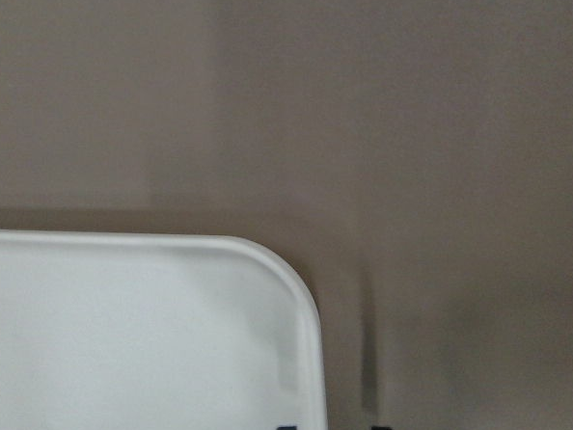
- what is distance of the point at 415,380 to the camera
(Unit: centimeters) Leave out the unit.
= 15.2
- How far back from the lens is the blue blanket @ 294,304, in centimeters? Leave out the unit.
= Not in the image
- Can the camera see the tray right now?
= Yep
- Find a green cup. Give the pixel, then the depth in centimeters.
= Not in view
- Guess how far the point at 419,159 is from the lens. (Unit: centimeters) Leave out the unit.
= 13.2
